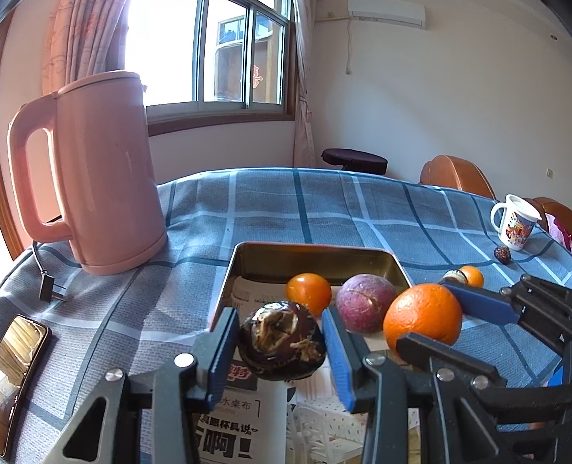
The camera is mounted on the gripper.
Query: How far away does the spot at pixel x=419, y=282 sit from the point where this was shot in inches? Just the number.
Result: 9.7
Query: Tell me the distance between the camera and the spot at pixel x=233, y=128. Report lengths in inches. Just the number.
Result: 58.6
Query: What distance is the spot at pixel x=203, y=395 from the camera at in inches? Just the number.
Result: 2.4
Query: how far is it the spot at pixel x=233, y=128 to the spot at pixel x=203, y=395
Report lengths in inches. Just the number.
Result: 64.7
